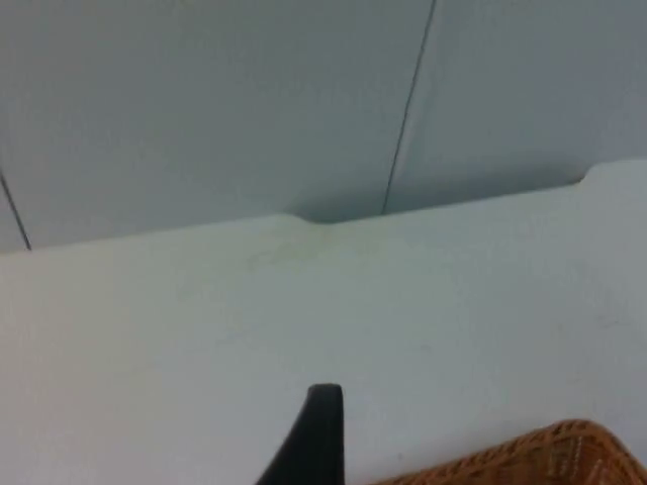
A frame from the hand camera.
Out of the surface at x=196, y=450 and the surface at x=368, y=102, which is closer in? Format: JSON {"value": "surface at x=196, y=450"}
How far into the scene is the surface at x=386, y=305, counting from the camera (inches)? Format: JSON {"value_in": 25.9}
I need the actual distance from the surface at x=108, y=170 to the surface at x=209, y=43, not the on-screen one. (Unit: inches) Format: JSON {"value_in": 6.7}
Estimate depth: the surface at x=209, y=43. (Unit: inches) Format: JSON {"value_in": 21.8}
How far is the surface at x=240, y=131 from me, looking through this camera (inches)? Format: JSON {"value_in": 25.1}
The surface at x=460, y=136 is how far from the camera (inches)? Format: JSON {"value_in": 29.3}
For this image, determine the depth of the surface at x=108, y=170. (Unit: inches) Format: JSON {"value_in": 24.7}
